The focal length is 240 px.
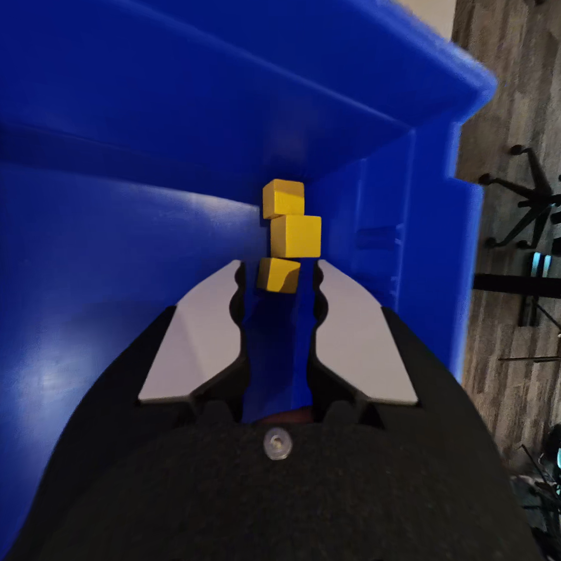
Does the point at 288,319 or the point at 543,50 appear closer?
the point at 288,319

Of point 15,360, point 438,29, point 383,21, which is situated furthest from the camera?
point 438,29

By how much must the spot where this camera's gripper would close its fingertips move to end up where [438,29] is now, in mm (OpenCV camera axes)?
(140, -211, 64)

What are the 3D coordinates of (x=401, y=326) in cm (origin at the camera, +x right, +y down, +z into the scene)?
(4.3, 1.6, 8.4)

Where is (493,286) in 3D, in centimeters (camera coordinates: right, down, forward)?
(100.8, 2.8, 111.2)

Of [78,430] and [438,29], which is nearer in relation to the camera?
[78,430]

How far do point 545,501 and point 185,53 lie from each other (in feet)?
11.84

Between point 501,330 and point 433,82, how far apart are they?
2.28 meters

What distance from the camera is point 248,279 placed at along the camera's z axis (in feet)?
0.52

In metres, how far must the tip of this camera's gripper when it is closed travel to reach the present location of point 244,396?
0.10

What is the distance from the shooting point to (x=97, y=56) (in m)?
0.07

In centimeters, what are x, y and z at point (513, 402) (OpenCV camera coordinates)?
(186.3, 97.5, 188.1)

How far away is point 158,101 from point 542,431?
3518 millimetres

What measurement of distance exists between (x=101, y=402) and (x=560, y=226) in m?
2.98

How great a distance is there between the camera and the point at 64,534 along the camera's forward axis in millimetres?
38

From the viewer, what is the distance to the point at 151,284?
0.14m

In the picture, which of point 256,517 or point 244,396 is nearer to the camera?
point 256,517

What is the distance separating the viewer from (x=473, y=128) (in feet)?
4.46

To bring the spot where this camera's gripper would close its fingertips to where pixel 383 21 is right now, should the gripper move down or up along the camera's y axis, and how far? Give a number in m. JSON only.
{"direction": "up", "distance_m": 0.057}

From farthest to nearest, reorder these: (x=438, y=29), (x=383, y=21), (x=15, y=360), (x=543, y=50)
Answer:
(x=543, y=50) → (x=438, y=29) → (x=15, y=360) → (x=383, y=21)

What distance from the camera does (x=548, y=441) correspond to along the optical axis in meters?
2.22

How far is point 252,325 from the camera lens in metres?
0.16

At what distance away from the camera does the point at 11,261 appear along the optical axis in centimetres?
11.1

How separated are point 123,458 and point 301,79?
0.11 metres

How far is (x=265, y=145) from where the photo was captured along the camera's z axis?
0.376 feet

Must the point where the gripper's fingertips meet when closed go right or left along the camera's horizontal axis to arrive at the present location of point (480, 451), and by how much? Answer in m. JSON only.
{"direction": "right", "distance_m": 0.045}

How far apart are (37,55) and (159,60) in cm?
3.6
